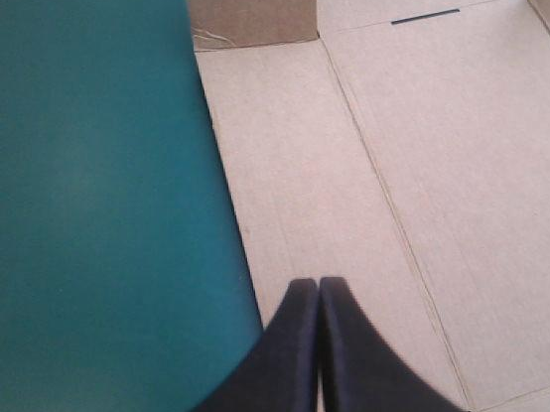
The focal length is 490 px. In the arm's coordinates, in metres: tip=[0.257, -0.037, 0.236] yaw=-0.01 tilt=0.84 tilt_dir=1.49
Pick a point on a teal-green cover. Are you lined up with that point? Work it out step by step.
Teal-green cover: pixel (129, 313)
Going straight down, the gripper lands at: (297, 378)
Gap right in the image: about -0.089 m
Gap up in the image: about 0.035 m
Image right, in the arm's axes = (cos(yaw), sin(yaw)) = (cos(-0.01), sin(-0.01)) = (1.000, -0.010)
Image up, in the arm's axes = (-sin(yaw), cos(yaw)) = (0.010, 1.000)
Move = gap right * image right + gap up * image up = -0.089 * (1.000, -0.010) + 0.035 * (0.010, 1.000) = (-0.089, 0.036) m
Goal = tip + move = (0.257, -0.037) + (-0.089, 0.036) = (0.168, -0.001) m
Distance to move = sqrt((-0.089)^2 + 0.036^2) = 0.096 m
Lined up (within 0.02 m)? 0.096 >= 0.02, so no
